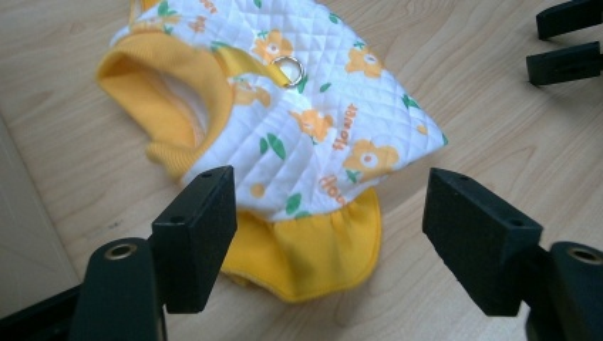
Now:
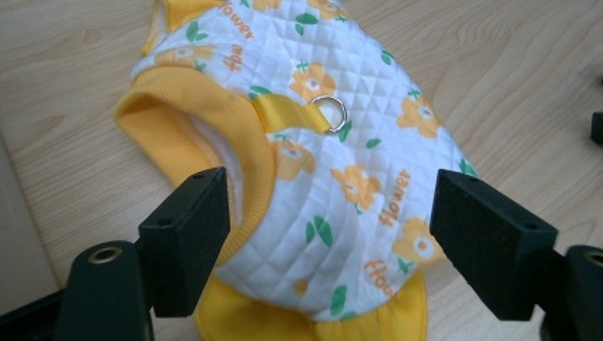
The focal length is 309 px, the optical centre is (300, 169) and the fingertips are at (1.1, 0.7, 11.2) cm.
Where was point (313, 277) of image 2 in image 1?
[269, 184]
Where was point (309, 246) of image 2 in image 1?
[264, 157]
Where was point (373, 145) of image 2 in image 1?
[325, 89]
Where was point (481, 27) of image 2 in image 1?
[428, 0]
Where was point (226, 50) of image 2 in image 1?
[192, 18]
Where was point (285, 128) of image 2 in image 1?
[243, 73]
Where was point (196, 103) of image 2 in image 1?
[166, 59]
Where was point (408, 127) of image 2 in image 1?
[355, 71]
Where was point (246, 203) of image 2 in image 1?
[209, 127]
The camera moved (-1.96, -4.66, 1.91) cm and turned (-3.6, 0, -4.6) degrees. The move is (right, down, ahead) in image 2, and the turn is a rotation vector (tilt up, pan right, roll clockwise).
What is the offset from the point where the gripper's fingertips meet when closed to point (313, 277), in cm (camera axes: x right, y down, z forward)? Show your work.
Match in image 1: (269, 184)
Lens distortion: small
Corrected for the turn = (269, 184) rotated by (3.6, 0, 4.6) degrees = (269, 162)
Disparity in y = 162 - 277 = -115 px
Pixels from centre = 162 - 169 = -7 px
Depth = (focal length * move down - pixels from centre * move ahead) / disparity = (309 * (-4.66) - (-7) * 1.91) / (-115) = (-1439.94 - (-13.37)) / (-115) = -1426.57 / (-115) = 12.4 cm
Right of the camera = (x - centre x) * depth / focal length = (313 - 300) * 12.4 / 309 = 0.5 cm
Down from the camera = (y - centre y) * depth / focal length = (277 - 169) * 12.4 / 309 = 4.3 cm
From the fingertips = (right, down, depth) - fingertips = (0.5, 4.3, 12.4) - (1.1, 0.7, 11.2) = (-0.6, 3.6, 1.2) cm
Between the fingers? no
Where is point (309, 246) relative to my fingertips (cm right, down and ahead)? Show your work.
Match in image 1: (264, 157)
Lens distortion: small
Corrected for the turn = (264, 157) rotated by (3.6, 0, 4.6) degrees = (266, 135)
Disparity in y = 135 - 246 = -111 px
Pixels from centre = 135 - 169 = -34 px
Depth = (focal length * move down - pixels from centre * move ahead) / disparity = (309 * (-4.66) - (-34) * 1.91) / (-111) = (-1439.94 - (-64.94)) / (-111) = -1375 / (-111) = 12.4 cm
Right of the camera = (x - centre x) * depth / focal length = (309 - 300) * 12.4 / 309 = 0.4 cm
Down from the camera = (y - centre y) * depth / focal length = (246 - 169) * 12.4 / 309 = 3.1 cm
From the fingertips = (right, down, depth) - fingertips = (0.4, 3.1, 12.4) - (1.1, 0.7, 11.2) = (-0.7, 2.4, 1.2) cm
Between the fingers? no
